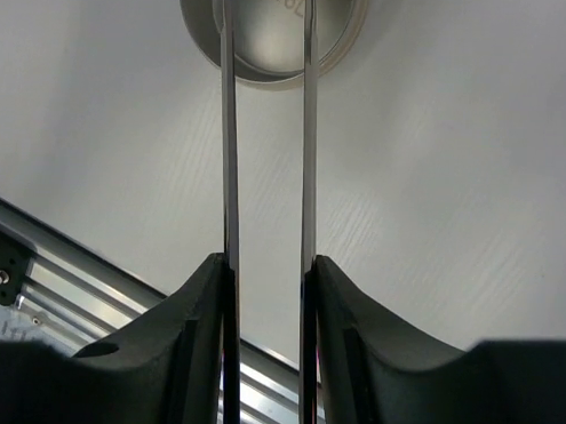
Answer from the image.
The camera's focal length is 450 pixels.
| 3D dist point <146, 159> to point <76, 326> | 8 in |
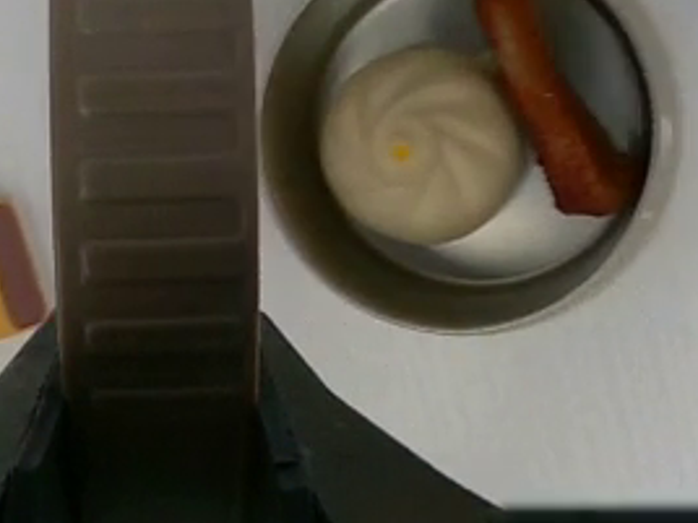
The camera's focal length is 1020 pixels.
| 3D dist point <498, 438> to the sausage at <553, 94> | 5 in |
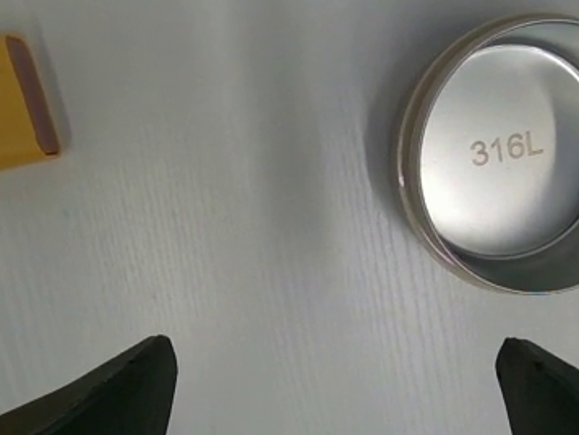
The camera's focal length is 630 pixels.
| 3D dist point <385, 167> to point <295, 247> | 2 in |
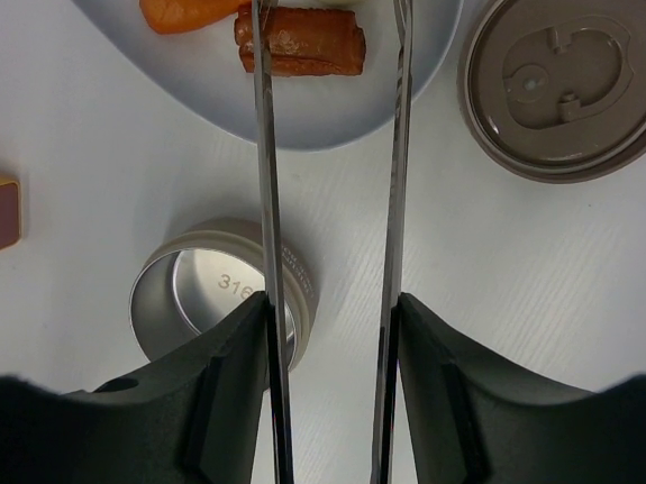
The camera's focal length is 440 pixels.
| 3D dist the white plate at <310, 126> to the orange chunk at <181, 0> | 4 in |
